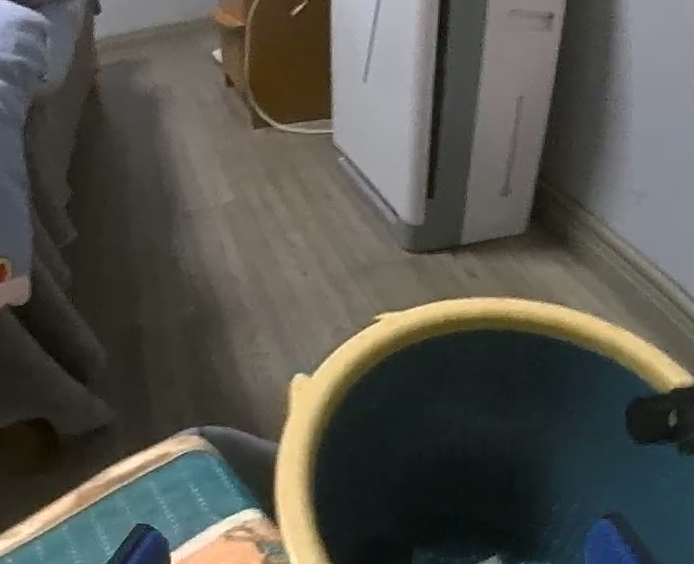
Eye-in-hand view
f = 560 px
Operator: Report the depth value at the spot at [452, 431]. Report lengths in centimetres.
Robot: around 39.0 cm
Operator: Report the depth value at the spot at [353, 381]. Report lengths in centimetres.
Robot: around 30.8 cm
Operator: Report the depth value at the spot at [255, 454]. Report lengths in centimetres.
Robot: around 39.8 cm
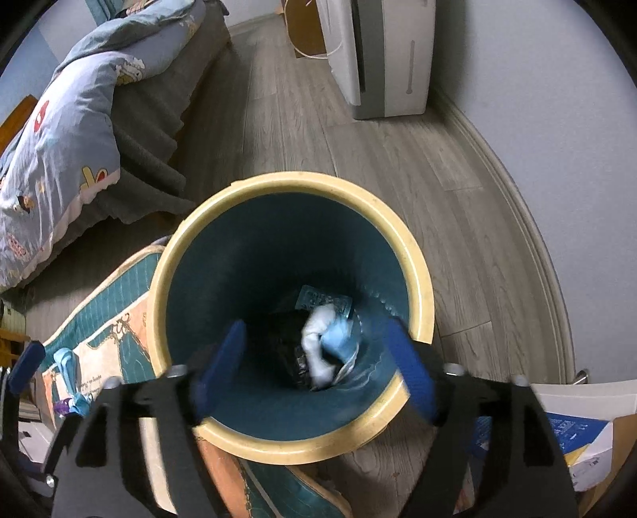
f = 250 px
Operator: Report the depth value at the spot at [295, 284]. Report lengths in centimetres.
Robot: around 43.9 cm
Operator: Report the depth value at the spot at [507, 281]. Report lengths in centimetres.
Robot: around 39.8 cm
Operator: Report the depth value at the spot at [451, 103]. Report lengths in centimetres.
Robot: around 51.2 cm
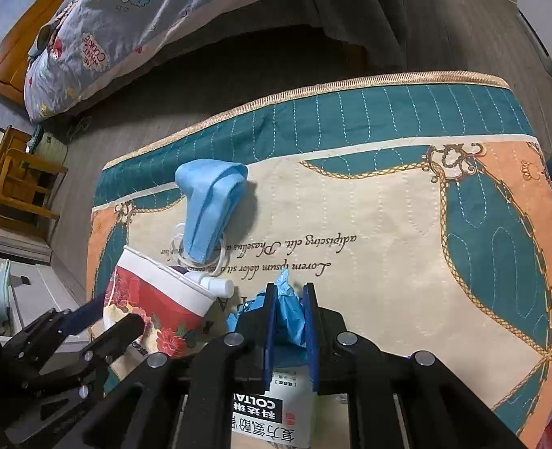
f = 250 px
Operator: Report the depth value at the spot at [426, 322]. Report lengths in centimetres.
Robot: around 12.5 cm
Operator: Report the depth value at the spot at [220, 310]. Report lengths in centimetres.
Robot: around 18.3 cm
Operator: Report the depth value at the spot at [200, 152]. Report lengths in centimetres.
Robot: around 21.2 cm
